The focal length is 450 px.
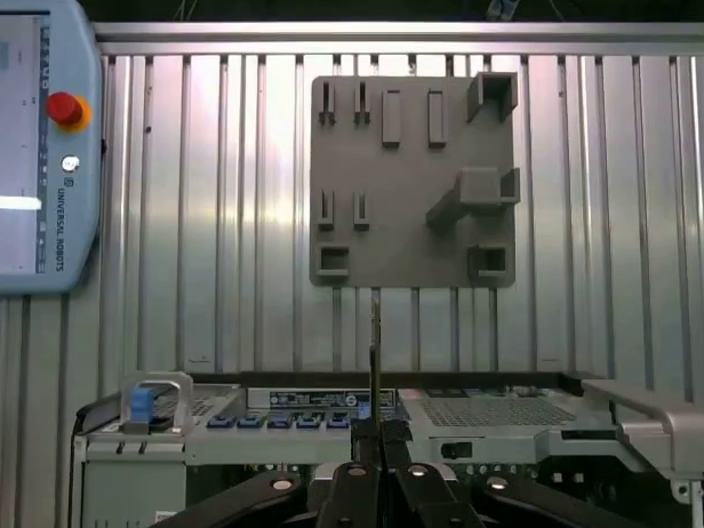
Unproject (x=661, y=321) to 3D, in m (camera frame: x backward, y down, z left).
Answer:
(-0.460, 0.059, -0.317)

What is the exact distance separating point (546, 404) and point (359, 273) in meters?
0.20

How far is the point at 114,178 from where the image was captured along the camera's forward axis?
0.47 m

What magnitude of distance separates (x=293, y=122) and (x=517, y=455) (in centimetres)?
36.8

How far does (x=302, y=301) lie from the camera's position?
460 mm

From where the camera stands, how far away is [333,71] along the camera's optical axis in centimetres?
48.0

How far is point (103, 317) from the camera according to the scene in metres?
0.46

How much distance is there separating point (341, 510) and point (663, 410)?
29.6 centimetres

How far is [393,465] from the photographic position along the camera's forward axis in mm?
121

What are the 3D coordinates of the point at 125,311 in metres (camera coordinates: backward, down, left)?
(-0.458, 0.048, 0.231)

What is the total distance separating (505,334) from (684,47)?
0.36 meters

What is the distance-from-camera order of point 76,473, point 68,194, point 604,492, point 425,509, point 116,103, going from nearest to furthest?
point 425,509 → point 76,473 → point 604,492 → point 68,194 → point 116,103

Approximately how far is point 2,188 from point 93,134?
0.10 m

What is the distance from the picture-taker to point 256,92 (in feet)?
1.56

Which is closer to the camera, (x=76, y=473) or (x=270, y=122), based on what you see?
(x=76, y=473)

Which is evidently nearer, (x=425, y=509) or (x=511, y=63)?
(x=425, y=509)

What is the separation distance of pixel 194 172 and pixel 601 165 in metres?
0.42

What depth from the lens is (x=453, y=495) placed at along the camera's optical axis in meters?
0.11

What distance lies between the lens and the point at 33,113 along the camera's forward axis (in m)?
0.44

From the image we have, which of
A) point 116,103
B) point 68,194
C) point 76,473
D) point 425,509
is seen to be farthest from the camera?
point 116,103

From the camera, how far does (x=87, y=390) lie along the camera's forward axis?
0.45 meters

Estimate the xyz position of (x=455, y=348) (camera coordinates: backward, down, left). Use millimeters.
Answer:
(-457, 85, -104)

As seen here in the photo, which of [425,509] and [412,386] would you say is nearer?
[425,509]
